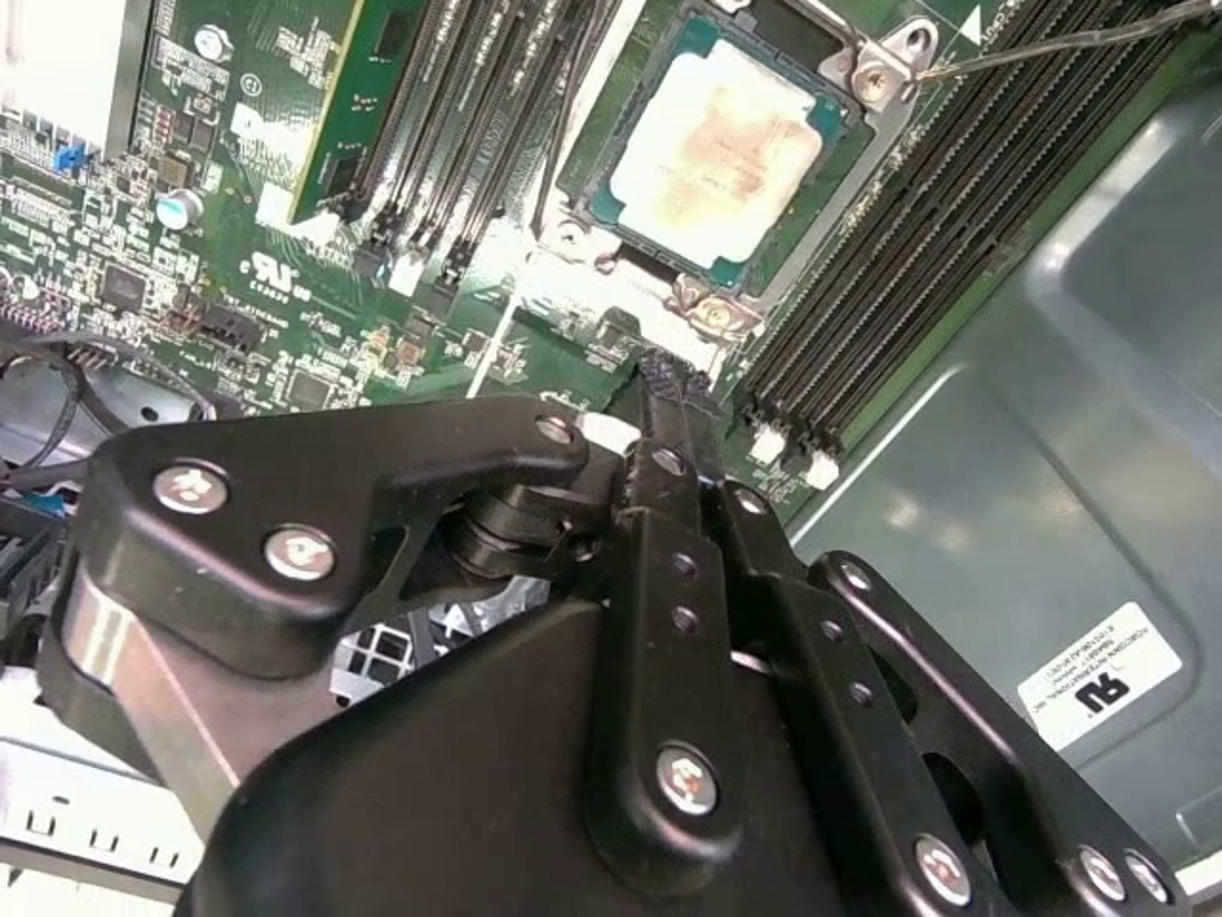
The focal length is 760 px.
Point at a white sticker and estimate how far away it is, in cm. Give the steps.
Location: (1121, 658)
Endpoints: (1072, 644), (1119, 710)
Size in the image = √((1119 − 1072)² + (710 − 644)²) = 81 px
Physical size ≈ 1.5 cm
Distance = focal length × physical size ÷ size in the image = 760 × 1.5 ÷ 81 = 14.1 cm
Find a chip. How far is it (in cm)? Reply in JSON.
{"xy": [125, 287], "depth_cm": 21.9}
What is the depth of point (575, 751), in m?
0.067
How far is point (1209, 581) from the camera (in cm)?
13.3
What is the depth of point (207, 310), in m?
0.223
